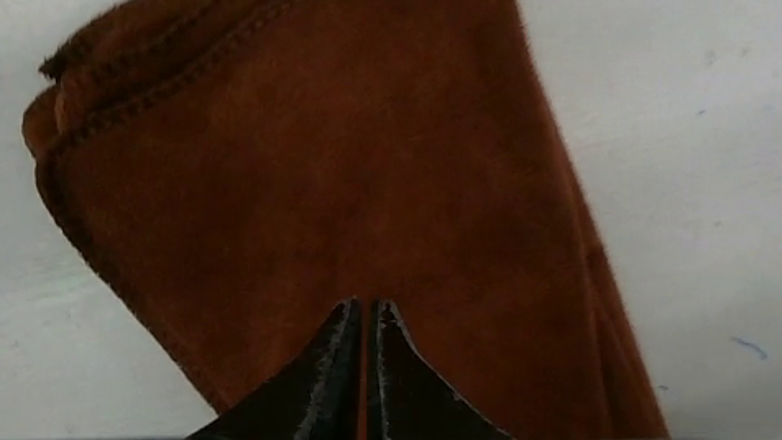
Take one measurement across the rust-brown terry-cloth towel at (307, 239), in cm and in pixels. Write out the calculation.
Real size ≈ 15.7 cm
Edge pixels: (127, 302), (563, 150)
Apparent size = √((563 − 127)² + (302 − 150)²) = 462 px
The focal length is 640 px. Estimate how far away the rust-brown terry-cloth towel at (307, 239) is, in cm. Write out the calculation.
Depth = focal length × real size / apparent size = 640 × 15.7 / 462 = 21.7 cm
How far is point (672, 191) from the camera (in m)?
0.253
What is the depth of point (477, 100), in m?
0.216
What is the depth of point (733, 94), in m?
0.247
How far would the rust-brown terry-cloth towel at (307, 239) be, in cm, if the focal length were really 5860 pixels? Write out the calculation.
Depth = focal length × real size / apparent size = 5860 × 15.7 / 462 = 199.1 cm
